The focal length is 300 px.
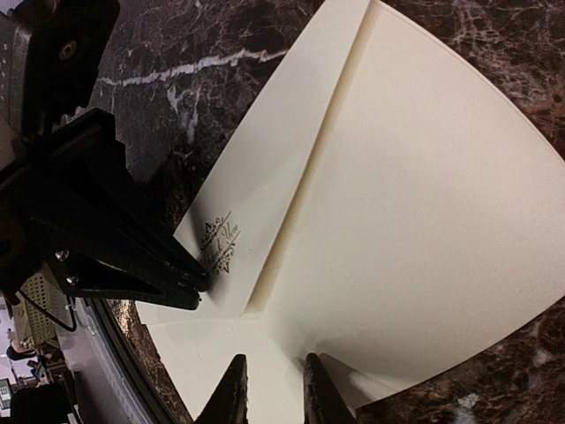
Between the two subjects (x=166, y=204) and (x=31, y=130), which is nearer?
(x=31, y=130)

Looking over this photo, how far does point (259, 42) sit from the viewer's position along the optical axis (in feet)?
0.356

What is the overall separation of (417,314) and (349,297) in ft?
0.071

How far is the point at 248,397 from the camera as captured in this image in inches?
4.76

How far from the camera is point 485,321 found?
2.43 inches

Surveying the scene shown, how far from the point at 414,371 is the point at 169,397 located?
0.183 meters

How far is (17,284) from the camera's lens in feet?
0.344

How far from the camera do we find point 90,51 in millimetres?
76

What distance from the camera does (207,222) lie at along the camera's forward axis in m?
0.131

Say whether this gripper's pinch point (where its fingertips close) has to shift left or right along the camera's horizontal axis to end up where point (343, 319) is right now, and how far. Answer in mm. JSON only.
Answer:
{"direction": "right", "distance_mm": 21}

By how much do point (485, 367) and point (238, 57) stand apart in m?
0.141

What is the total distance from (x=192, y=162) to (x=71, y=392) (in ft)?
2.606

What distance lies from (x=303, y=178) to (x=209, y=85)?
0.070m

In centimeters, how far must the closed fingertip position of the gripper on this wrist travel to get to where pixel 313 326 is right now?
1.9

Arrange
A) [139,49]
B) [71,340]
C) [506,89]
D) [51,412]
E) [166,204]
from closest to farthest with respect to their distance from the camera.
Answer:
1. [506,89]
2. [166,204]
3. [139,49]
4. [71,340]
5. [51,412]

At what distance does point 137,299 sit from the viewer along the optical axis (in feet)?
0.422

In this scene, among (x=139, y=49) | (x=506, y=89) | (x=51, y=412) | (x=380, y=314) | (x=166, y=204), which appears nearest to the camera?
(x=506, y=89)

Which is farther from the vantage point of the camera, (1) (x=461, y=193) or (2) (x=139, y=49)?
(2) (x=139, y=49)

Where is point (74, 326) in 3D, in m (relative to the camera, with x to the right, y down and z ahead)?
(-0.284, 0.162, 0.346)

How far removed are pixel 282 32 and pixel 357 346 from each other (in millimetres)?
114

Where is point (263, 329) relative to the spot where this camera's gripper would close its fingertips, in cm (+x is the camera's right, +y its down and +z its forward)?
(-0.4, -0.7, 1.8)

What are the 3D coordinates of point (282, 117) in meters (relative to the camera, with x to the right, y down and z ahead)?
(0.003, -0.033, 0.101)

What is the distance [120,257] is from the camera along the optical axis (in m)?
0.106

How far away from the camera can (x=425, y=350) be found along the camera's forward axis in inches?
2.86

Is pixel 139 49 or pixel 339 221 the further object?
pixel 139 49

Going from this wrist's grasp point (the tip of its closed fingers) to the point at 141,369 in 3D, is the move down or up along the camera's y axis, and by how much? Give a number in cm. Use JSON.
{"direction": "down", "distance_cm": 7.8}

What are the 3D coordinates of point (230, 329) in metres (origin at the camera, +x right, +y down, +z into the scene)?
(-0.019, 0.051, 0.125)
